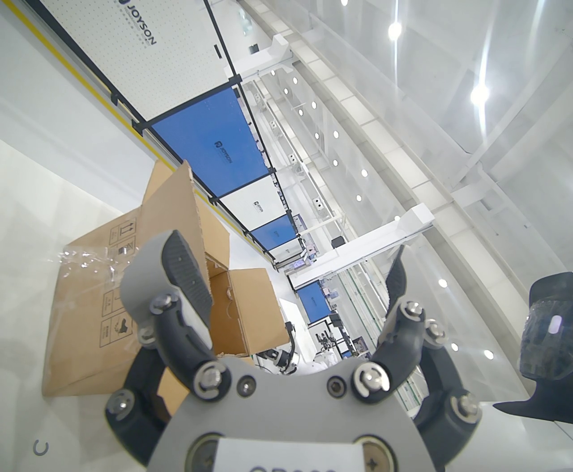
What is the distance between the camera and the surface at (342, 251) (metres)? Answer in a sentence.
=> I'd estimate 5.20m.
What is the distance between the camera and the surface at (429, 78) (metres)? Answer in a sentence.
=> I'd estimate 3.39m.
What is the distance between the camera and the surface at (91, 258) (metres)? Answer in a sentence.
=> I'd estimate 0.31m.
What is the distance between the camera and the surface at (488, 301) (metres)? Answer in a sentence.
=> I'd estimate 3.85m.
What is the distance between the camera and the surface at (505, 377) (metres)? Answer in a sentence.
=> I'd estimate 3.90m.
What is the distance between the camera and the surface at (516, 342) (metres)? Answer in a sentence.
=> I'd estimate 3.47m.
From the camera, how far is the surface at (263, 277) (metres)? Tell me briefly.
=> Looks like 0.61m.
